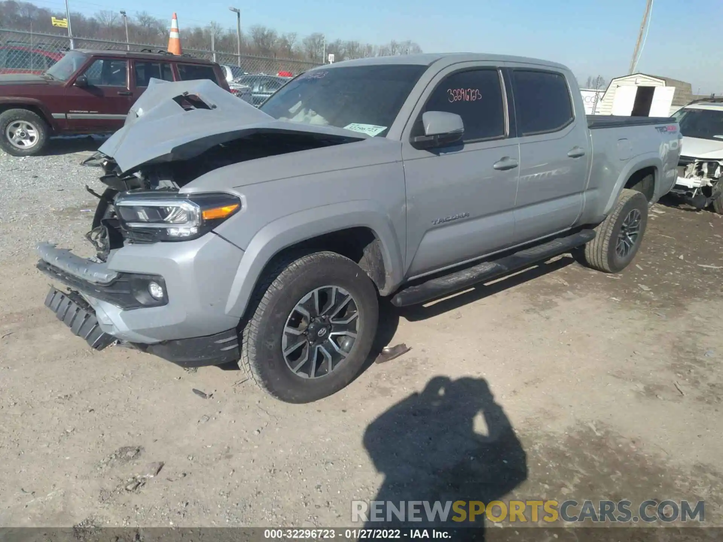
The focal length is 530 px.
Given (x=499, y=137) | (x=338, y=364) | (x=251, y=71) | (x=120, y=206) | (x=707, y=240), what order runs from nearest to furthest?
1. (x=120, y=206)
2. (x=338, y=364)
3. (x=499, y=137)
4. (x=707, y=240)
5. (x=251, y=71)

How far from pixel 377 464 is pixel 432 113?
2.04 meters

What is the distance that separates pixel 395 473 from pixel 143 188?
208 centimetres

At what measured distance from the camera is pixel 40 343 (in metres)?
3.62

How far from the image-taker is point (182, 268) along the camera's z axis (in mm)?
2498

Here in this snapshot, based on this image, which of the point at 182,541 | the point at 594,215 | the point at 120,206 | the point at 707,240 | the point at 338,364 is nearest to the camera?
the point at 182,541

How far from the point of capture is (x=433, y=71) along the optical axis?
11.7 ft

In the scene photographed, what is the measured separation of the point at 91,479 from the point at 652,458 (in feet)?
9.50

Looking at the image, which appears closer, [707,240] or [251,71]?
[707,240]

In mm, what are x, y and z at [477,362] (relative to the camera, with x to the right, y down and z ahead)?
(819, 646, 3746)

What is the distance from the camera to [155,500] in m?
2.46

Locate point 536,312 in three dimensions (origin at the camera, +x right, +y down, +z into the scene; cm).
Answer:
(152, 37, 462)

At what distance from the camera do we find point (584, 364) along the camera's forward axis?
12.4 ft

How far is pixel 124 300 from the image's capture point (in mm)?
2691

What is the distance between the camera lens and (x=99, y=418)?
2967 mm

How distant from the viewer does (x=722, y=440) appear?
9.94 feet

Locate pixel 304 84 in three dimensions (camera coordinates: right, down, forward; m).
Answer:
(-0.45, -1.49, 4.23)

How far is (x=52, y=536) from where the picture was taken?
88.0 inches

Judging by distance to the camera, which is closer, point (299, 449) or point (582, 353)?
point (299, 449)

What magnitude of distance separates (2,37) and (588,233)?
46.0 ft

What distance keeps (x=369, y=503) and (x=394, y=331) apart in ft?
5.83

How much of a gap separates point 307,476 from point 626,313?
11.1ft
